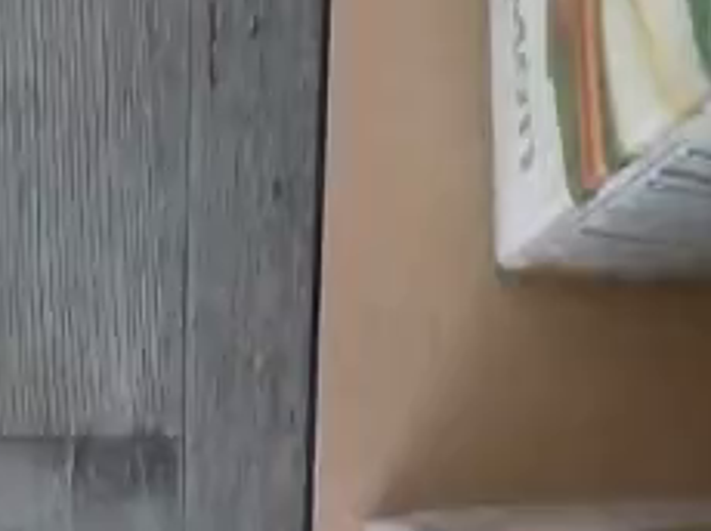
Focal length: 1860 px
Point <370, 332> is 0 mm above the shelf.
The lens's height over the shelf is 312 mm.
